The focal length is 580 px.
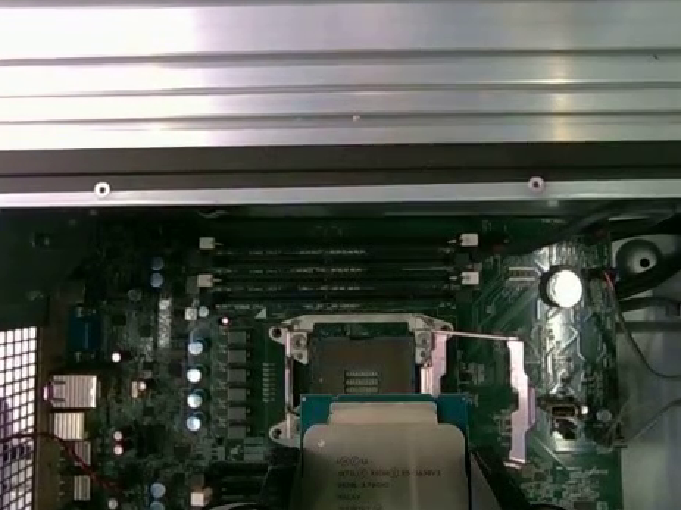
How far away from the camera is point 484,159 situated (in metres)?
0.181

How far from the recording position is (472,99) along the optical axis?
35.2cm

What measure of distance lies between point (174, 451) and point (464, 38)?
11.75 inches

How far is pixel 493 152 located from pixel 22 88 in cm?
31.7

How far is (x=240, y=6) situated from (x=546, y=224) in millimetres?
230

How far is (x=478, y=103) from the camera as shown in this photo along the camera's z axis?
1.155 ft

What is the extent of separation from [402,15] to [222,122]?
0.428 feet

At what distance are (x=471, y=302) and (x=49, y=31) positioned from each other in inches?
12.23

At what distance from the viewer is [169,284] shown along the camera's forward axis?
0.336 m

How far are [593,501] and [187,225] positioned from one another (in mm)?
275

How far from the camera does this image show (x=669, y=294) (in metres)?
0.340

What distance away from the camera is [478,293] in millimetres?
328

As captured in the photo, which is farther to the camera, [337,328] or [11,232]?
[337,328]

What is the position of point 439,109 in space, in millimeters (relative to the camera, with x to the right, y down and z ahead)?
(61, -90, 353)

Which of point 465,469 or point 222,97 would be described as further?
point 222,97

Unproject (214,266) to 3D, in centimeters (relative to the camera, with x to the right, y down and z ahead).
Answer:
(-7.1, 0.6, 33.0)

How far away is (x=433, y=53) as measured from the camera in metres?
0.354

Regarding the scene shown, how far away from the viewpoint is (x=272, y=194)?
18.4 cm

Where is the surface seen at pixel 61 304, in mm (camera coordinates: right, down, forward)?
(-150, 27, 319)

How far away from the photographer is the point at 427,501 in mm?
147

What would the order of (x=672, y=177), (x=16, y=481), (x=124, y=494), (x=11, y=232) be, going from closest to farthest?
(x=672, y=177) < (x=11, y=232) < (x=16, y=481) < (x=124, y=494)

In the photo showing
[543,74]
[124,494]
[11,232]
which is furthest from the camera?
[543,74]

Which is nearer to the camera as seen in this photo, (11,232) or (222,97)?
(11,232)
